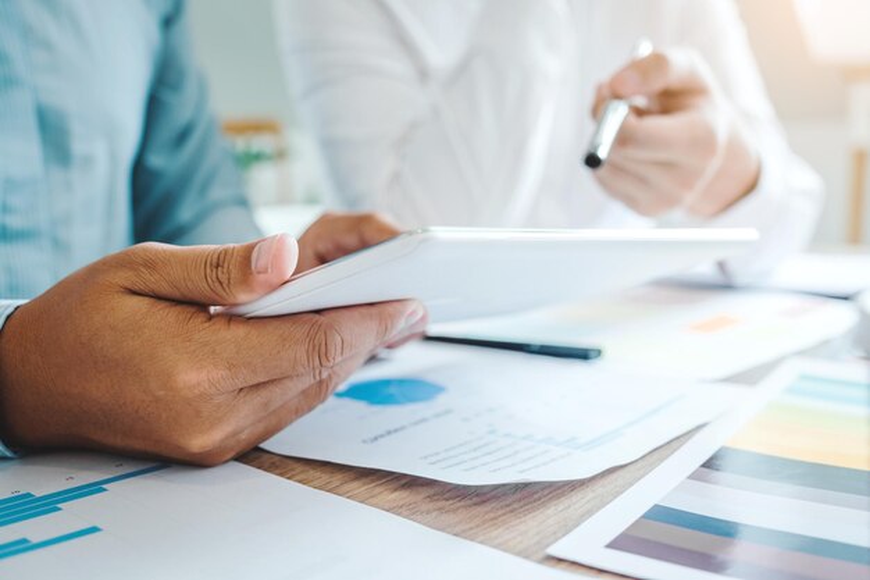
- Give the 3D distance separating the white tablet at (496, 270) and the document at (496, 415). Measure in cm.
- 9.5 cm
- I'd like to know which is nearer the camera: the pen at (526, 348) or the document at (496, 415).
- The document
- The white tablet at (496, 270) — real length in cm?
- 21.1 cm
